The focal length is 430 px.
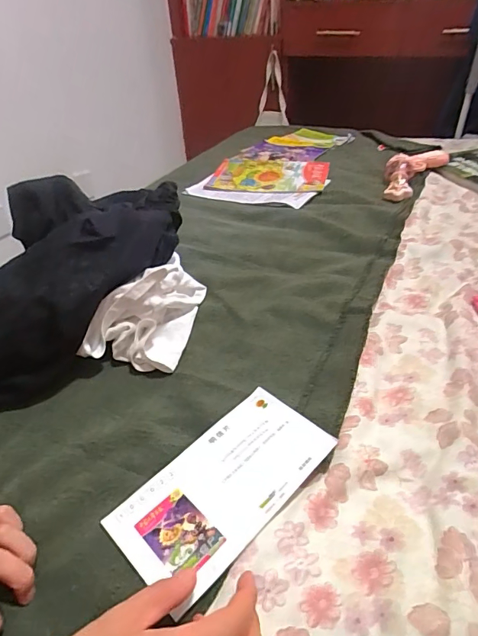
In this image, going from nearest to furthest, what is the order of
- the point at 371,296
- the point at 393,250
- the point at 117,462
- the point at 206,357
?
the point at 117,462
the point at 206,357
the point at 371,296
the point at 393,250

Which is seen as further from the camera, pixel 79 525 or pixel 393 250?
pixel 393 250

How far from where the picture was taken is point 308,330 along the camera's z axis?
1.913 ft

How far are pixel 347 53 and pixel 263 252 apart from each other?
121.6 centimetres

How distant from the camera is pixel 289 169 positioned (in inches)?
42.28

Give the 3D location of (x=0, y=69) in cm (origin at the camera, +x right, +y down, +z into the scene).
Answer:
(-79.3, -82.8, 143.2)

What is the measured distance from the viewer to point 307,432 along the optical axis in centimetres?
42.8

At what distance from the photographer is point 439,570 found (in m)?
0.34

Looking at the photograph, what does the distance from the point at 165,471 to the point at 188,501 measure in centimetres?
3.9

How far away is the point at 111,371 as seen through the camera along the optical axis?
0.54m

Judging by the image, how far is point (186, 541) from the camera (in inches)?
14.31

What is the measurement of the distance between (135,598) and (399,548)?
21.2 centimetres

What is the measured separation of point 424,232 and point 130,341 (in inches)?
22.21

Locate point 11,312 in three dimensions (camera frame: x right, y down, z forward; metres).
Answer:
(-0.251, -0.006, 0.474)

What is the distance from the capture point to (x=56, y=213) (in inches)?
23.13

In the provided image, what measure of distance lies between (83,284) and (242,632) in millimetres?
373

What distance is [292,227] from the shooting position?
825mm

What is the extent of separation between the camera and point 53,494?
412 mm

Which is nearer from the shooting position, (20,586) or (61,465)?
(20,586)

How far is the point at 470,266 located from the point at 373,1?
120.7 centimetres

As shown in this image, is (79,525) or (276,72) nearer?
(79,525)

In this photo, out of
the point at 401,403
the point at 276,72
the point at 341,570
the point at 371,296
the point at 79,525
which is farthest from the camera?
the point at 276,72

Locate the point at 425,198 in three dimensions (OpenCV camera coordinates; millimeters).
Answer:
(388, -248, 895)
